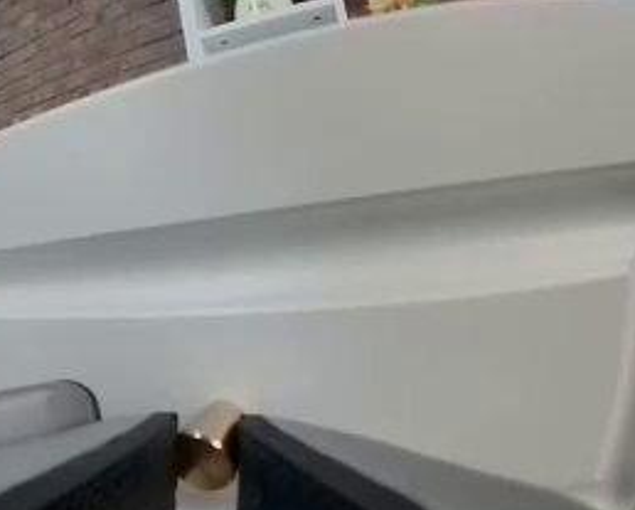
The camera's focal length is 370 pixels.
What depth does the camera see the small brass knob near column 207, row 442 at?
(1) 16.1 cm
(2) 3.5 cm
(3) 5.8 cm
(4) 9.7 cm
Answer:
4
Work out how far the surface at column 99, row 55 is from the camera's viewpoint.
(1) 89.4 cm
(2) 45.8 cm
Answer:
1
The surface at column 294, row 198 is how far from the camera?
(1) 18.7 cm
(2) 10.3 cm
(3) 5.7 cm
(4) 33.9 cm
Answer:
2
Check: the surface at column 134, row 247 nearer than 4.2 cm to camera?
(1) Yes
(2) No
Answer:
2
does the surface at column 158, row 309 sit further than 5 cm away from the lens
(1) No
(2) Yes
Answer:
2
